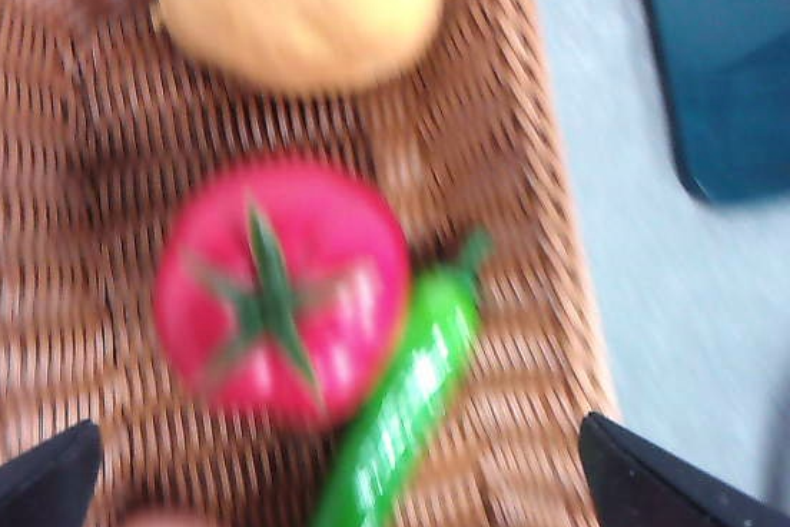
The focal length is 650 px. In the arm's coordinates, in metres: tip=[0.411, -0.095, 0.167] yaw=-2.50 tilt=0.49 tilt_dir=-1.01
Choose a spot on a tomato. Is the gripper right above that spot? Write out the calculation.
Tomato: pixel (282, 288)
Where the gripper would land: (338, 411)
Error right in the image: about -0.016 m
Error up in the image: about 0.034 m
Image right, in the arm's axes = (cos(yaw), sin(yaw)) = (cos(-2.50), sin(-2.50)) = (-0.801, -0.598)
Image up, in the arm's axes = (-sin(yaw), cos(yaw)) = (0.598, -0.801)
Move = error right * image right + error up * image up = -0.016 * (-0.801, -0.598) + 0.034 * (0.598, -0.801) = (0.033, -0.018) m
New position = tip + move = (0.411, -0.095) + (0.033, -0.018) = (0.444, -0.113) m
Distance to move = sqrt(0.033^2 + (-0.018)^2) = 0.038 m
Lined up (within 0.02 m)? 0.038 >= 0.02, so no
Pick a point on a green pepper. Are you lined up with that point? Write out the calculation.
Green pepper: pixel (384, 443)
Where the gripper would land: (338, 411)
Error right in the image: about 0.016 m
Error up in the image: about -0.013 m
Image right, in the arm's axes = (cos(yaw), sin(yaw)) = (cos(-2.50), sin(-2.50)) = (-0.801, -0.598)
Image up, in the arm's axes = (-sin(yaw), cos(yaw)) = (0.598, -0.801)
Move = error right * image right + error up * image up = 0.016 * (-0.801, -0.598) + (-0.013) * (0.598, -0.801) = (-0.021, 0.001) m
New position = tip + move = (0.411, -0.095) + (-0.021, 0.001) = (0.390, -0.094) m
Distance to move = sqrt((-0.021)^2 + 0.001^2) = 0.021 m
Lined up (within 0.02 m)? 0.021 >= 0.02, so no
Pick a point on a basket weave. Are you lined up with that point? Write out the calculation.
Basket weave: pixel (63, 128)
Where the gripper would land: (338, 411)
Error right in the image: about -0.100 m
Error up in the image: about 0.102 m
Image right, in the arm's axes = (cos(yaw), sin(yaw)) = (cos(-2.50), sin(-2.50)) = (-0.801, -0.598)
Image up, in the arm's axes = (-sin(yaw), cos(yaw)) = (0.598, -0.801)
Move = error right * image right + error up * image up = -0.100 * (-0.801, -0.598) + 0.102 * (0.598, -0.801) = (0.141, -0.022) m
New position = tip + move = (0.411, -0.095) + (0.141, -0.022) = (0.552, -0.117) m
Distance to move = sqrt(0.141^2 + (-0.022)^2) = 0.143 m
Lined up (within 0.02 m)? 0.143 >= 0.02, so no
